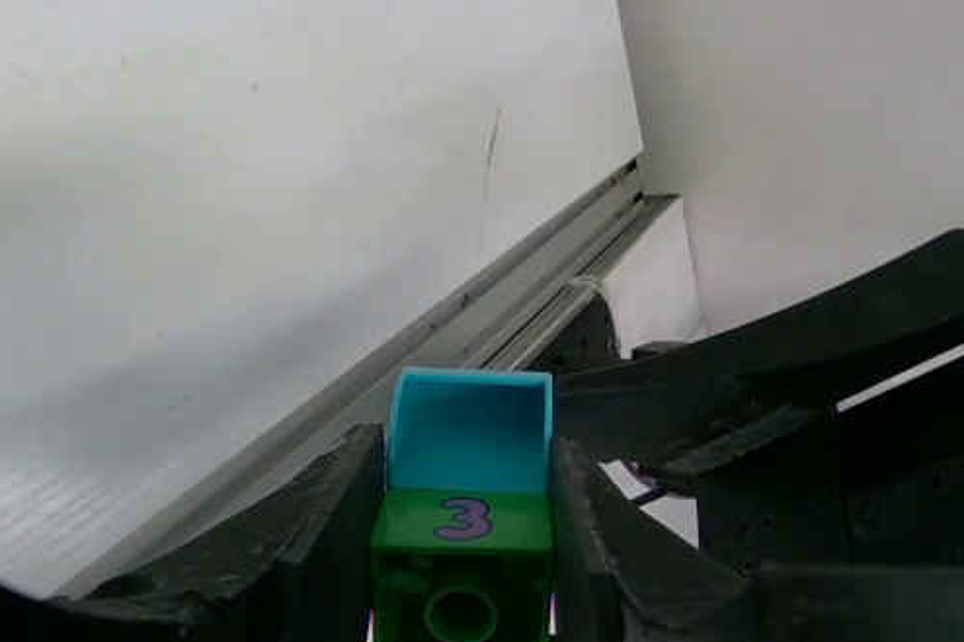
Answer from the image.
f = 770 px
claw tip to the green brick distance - 2.6 centimetres
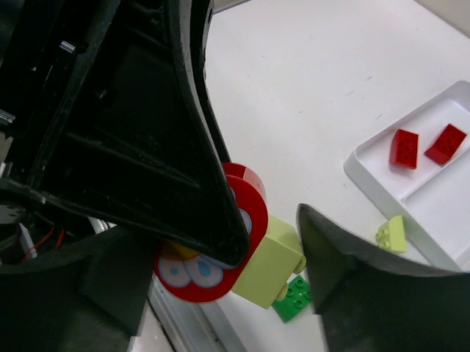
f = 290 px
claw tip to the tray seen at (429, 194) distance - 39.0 centimetres
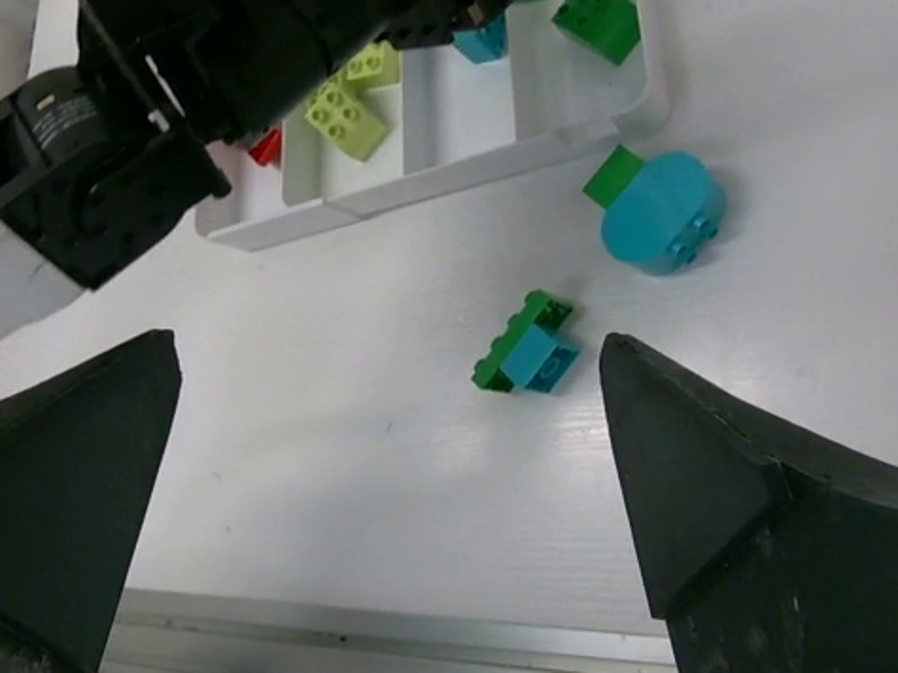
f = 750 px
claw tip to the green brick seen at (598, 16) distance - 33.7 centimetres
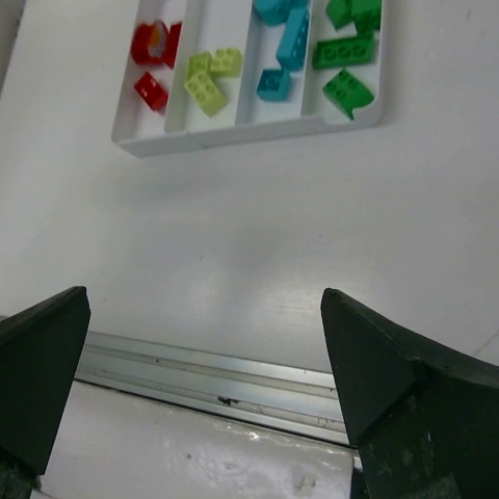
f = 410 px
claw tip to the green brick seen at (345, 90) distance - 36.5 centimetres
